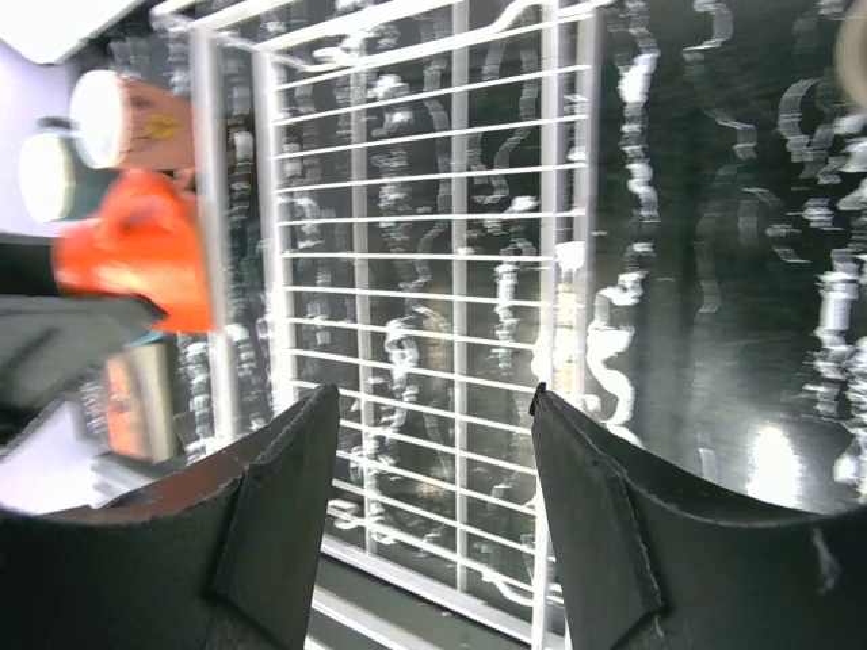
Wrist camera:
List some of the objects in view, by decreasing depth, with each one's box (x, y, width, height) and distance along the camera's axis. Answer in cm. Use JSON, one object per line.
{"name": "beige round object", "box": [19, 133, 56, 89], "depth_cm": 50.3}
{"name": "beige round object", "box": [70, 70, 60, 99], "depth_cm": 45.4}
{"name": "brown cup", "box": [70, 70, 125, 101], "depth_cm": 44.2}
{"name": "white wire rack", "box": [152, 0, 456, 650], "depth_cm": 40.0}

